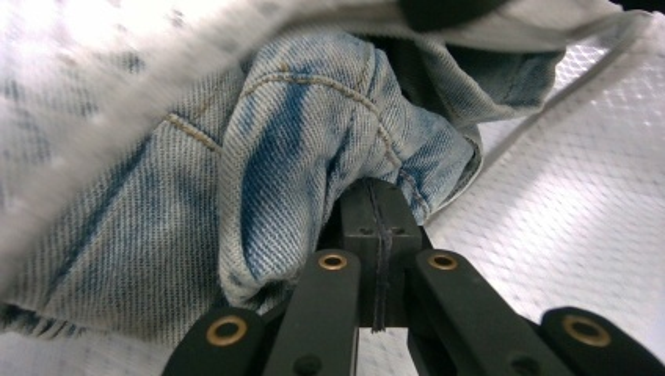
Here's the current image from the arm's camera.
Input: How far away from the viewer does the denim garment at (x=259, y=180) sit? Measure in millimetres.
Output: 76 millimeters
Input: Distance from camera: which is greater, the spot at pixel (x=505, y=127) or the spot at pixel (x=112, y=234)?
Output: the spot at pixel (x=505, y=127)
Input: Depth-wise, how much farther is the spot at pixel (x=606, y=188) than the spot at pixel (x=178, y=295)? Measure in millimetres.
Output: 99 millimeters
